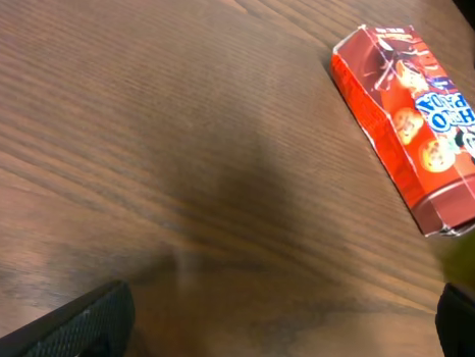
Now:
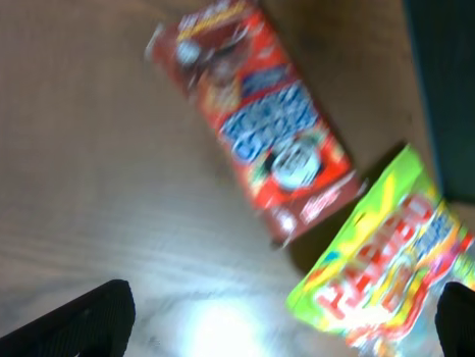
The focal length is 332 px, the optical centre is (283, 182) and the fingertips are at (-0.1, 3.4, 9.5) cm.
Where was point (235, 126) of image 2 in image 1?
[430, 100]
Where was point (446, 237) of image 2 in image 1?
out of view
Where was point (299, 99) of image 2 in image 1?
[463, 104]
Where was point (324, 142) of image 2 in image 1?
out of view
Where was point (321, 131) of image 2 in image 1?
out of view
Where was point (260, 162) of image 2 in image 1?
[453, 134]
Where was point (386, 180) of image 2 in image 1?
out of view
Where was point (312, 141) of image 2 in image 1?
out of view
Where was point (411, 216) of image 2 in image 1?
out of view
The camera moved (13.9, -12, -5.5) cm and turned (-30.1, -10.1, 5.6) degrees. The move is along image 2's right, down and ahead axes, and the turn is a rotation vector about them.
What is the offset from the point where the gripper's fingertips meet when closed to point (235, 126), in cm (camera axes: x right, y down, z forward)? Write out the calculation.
In image 1: (430, 100)
Lens distortion: small
Corrected for the turn = (430, 100) rotated by (30.1, 10.1, -5.6) degrees = (562, -199)
Disparity in x = 562 - 235 = 327 px
Pixels from centre = 562 - 283 = 279 px
Depth = (focal length · move right - pixels from centre · move ahead) / disparity = (332 · 13.9 - 279 · (-5.5)) / 327 = (4614.8 - (-1534.5)) / 327 = 6149.3 / 327 = 18.8 cm
Right of the camera = (x - centre x) · depth / focal length = (235 - 283) · 18.8 / 332 = -2.7 cm
Down from the camera = (y - centre y) · depth / focal length = (126 - 182) · 18.8 / 332 = -3.2 cm
Offset = (right, down, depth) - fingertips = (-2.7, -3.2, 18.8) - (-0.1, 3.4, 9.5) = (-2.6, -6.6, 9.3) cm
Between the fingers? no
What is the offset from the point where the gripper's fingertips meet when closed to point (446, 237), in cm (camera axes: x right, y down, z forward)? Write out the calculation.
In image 1: out of view, so can't triangulate
Depth ≈ 24.3 cm
Right of the camera = (x - centre x) · depth / focal length = (446 - 283) · 24.3 / 332 = 11.9 cm
Down from the camera = (y - centre y) · depth / focal length = (237 - 182) · 24.3 / 332 = 4.0 cm
Offset = (right, down, depth) - fingertips = (11.9, 4.0, 24.3) - (-0.1, 3.4, 9.5) = (12.0, 0.6, 14.8) cm
Between the fingers? no
